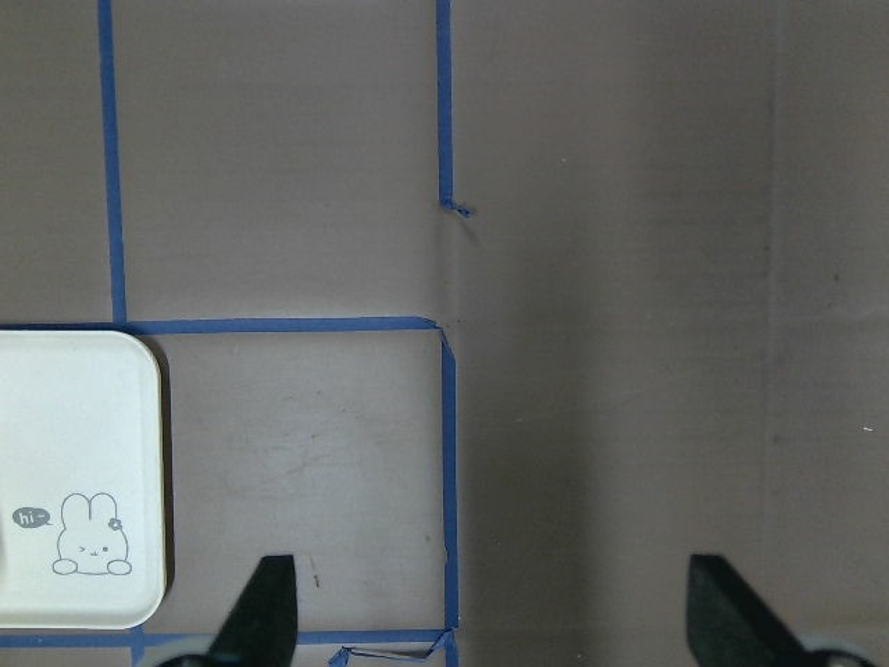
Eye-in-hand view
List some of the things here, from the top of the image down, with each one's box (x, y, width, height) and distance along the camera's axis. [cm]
- blue tape: [97, 0, 31, 324], 47.3 cm
- blue tape: [436, 0, 36, 218], 46.1 cm
- blue tape: [0, 317, 440, 18], 47.6 cm
- white plastic tray: [0, 331, 165, 297], 48.4 cm
- blue tape: [440, 332, 20, 296], 48.0 cm
- blue tape: [129, 625, 17, 41], 49.3 cm
- blue tape: [297, 629, 146, 16], 49.4 cm
- blue tape: [0, 632, 132, 17], 49.3 cm
- blue tape: [142, 632, 72, 14], 49.4 cm

